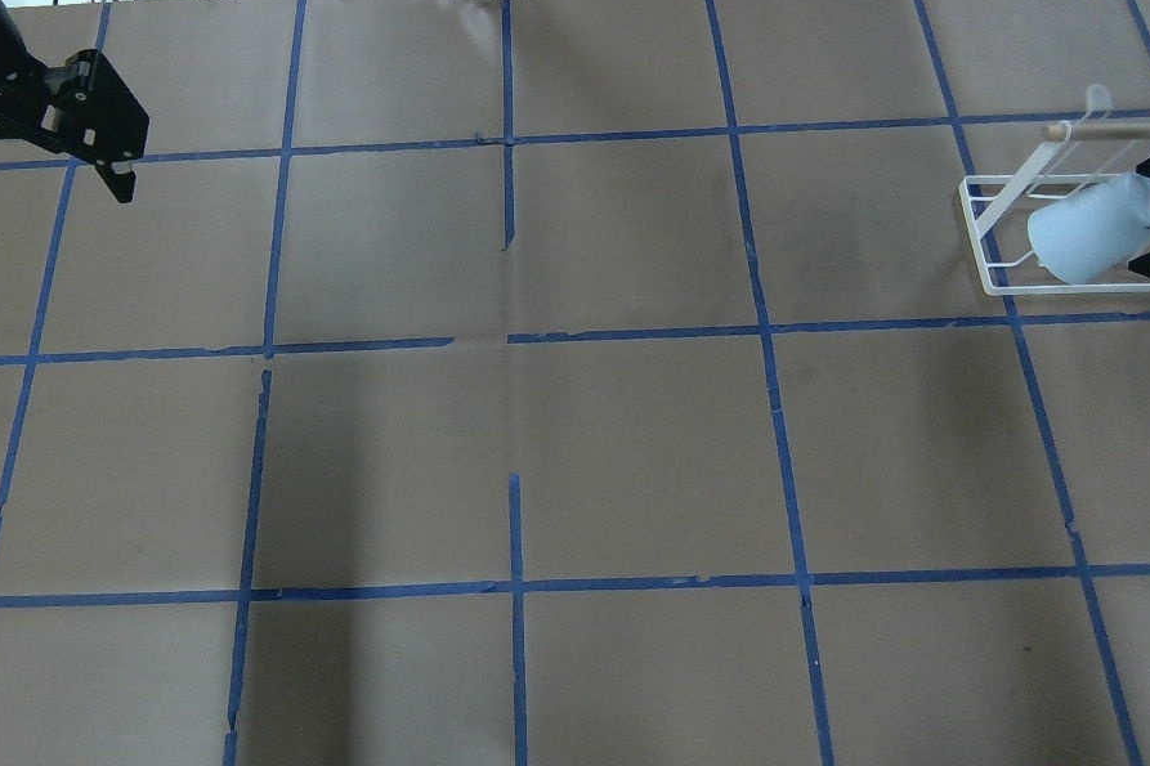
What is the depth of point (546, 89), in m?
1.005
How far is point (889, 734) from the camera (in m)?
0.722
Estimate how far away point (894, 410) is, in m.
0.835
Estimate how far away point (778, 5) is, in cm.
103.8
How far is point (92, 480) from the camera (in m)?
0.844
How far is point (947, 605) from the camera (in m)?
0.763
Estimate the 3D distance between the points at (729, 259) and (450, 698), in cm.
49.6
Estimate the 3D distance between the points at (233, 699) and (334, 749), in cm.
9.6
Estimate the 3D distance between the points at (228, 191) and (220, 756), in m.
0.566
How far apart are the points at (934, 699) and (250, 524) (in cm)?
60.2
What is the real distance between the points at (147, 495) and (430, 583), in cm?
28.0
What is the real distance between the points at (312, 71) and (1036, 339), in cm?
81.1
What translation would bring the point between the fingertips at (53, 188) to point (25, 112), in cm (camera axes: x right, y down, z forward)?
2.4, -2.5, -8.0
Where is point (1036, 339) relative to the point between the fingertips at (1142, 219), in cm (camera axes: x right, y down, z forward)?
-0.6, 9.5, 13.2
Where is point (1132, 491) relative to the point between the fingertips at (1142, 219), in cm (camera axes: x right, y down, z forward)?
4.0, 23.0, 6.9
